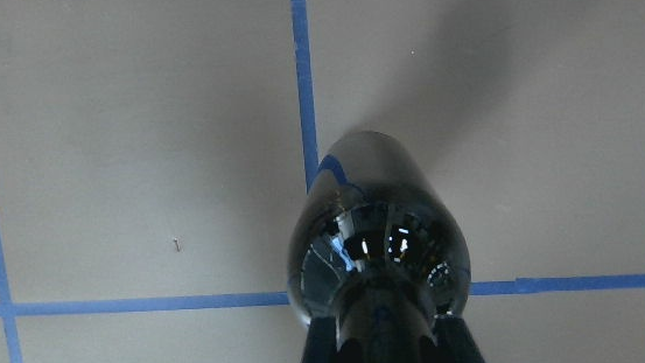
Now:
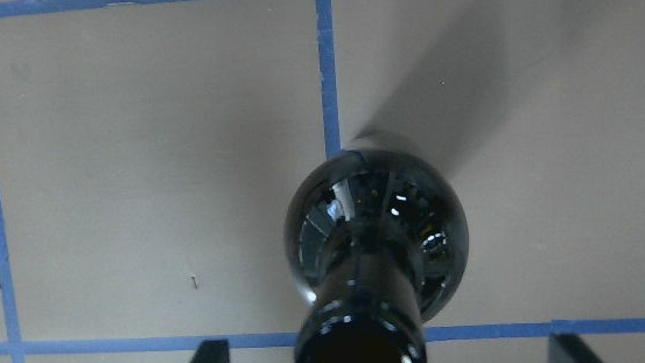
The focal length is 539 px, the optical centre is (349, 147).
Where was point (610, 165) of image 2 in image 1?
[572, 130]
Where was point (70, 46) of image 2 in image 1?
[51, 17]
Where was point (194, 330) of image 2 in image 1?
[177, 291]
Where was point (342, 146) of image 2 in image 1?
[316, 112]
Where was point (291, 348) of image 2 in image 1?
[269, 308]
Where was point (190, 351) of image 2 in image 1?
[174, 312]
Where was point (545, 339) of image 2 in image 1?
[510, 296]
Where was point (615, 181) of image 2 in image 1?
[576, 146]
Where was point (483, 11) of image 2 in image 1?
out of view
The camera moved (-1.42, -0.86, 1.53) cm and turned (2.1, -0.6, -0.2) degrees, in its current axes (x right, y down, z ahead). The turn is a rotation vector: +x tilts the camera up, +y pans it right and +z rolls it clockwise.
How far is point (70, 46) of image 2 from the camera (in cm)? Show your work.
In image 1: (51, 17)
Lens distortion: small
With the camera's turn undone = (51, 17) rotated by (-2.1, 0.6, 0.2) degrees = (61, 37)
Shift in x = 61 - 70 = -9 px, too small to triangulate
Depth ~ 35.9 cm
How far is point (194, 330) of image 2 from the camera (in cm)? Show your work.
In image 1: (177, 291)
Lens distortion: small
With the camera's turn undone = (177, 291) rotated by (-2.1, 0.6, 0.2) degrees = (181, 311)
Shift in y = 311 - 330 = -19 px
Pixels from centre = 311 - 147 = 164 px
Depth = (focal length * move down - pixels from centre * move ahead) / shift = (539 * (-0.86) - 164 * 1.53) / (-19) = (-463.54 - 250.92) / (-19) = -714.46 / (-19) = 37.6 cm
